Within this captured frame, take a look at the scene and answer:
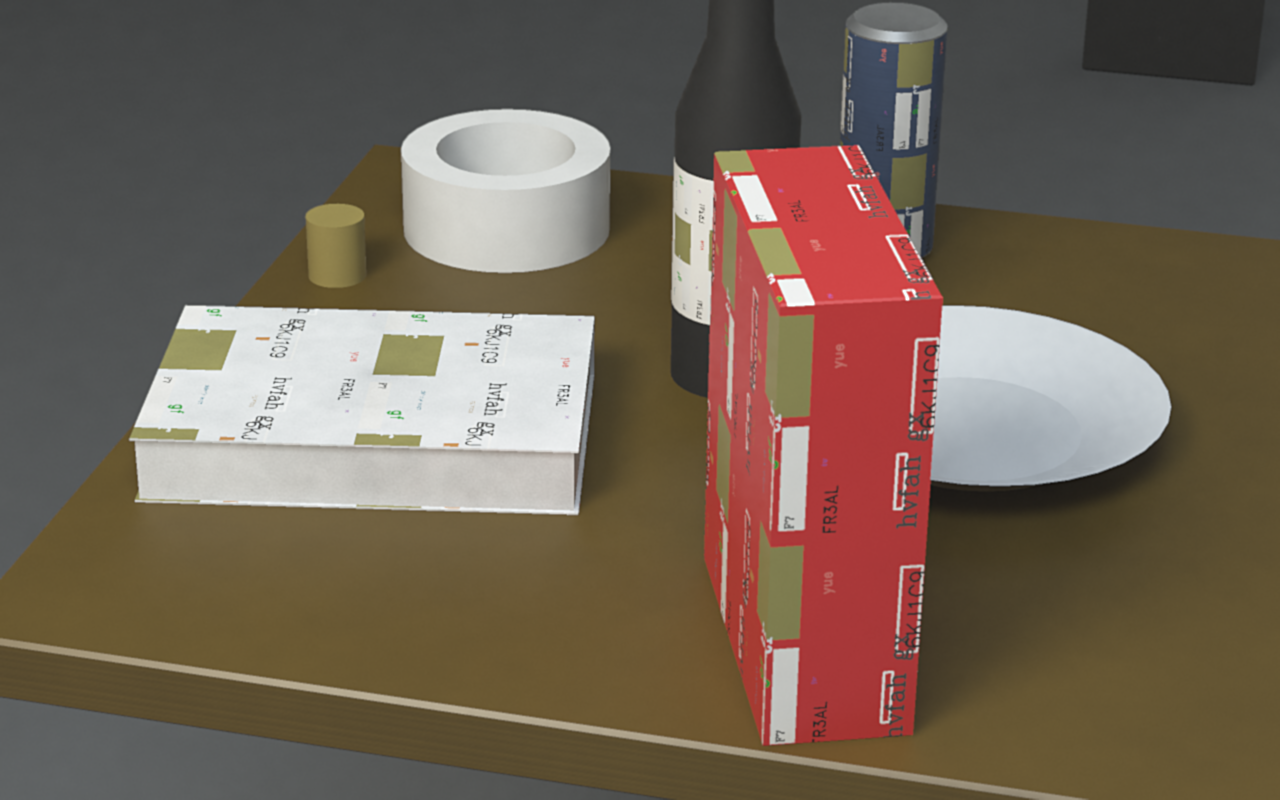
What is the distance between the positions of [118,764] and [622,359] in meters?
1.024

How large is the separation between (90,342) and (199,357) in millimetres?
1679

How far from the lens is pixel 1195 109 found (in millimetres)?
3572

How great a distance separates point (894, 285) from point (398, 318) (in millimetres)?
397

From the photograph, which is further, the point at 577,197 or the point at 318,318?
the point at 577,197

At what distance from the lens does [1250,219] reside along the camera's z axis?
3261 millimetres

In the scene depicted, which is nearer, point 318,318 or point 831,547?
point 831,547

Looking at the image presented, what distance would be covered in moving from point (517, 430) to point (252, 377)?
13.5cm

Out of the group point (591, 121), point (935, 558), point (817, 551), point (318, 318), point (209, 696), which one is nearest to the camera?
point (817, 551)

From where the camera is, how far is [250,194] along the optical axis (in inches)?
129.67

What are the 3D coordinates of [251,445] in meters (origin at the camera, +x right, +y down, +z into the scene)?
(-0.174, 0.020, 1.234)

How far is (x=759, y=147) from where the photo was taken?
4.204 ft

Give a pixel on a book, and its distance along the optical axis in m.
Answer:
[369,410], 1.259 m

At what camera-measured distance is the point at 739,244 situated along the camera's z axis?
1071mm

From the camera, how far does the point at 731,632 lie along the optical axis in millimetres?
1144

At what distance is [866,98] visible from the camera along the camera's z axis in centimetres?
143.6

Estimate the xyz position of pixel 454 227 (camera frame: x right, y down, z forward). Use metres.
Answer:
(-0.099, -0.092, 1.464)

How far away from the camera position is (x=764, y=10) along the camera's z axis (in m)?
1.268

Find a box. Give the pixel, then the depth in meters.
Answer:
(819,441), 1.021 meters
